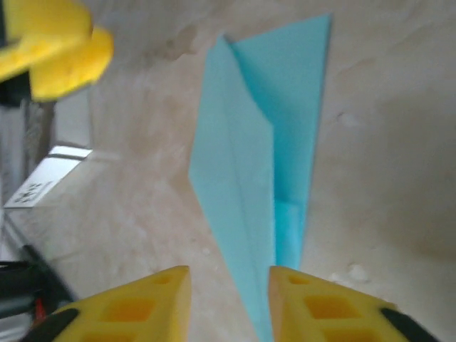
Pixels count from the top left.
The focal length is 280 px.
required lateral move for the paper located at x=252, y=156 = right
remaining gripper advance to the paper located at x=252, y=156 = 9 cm
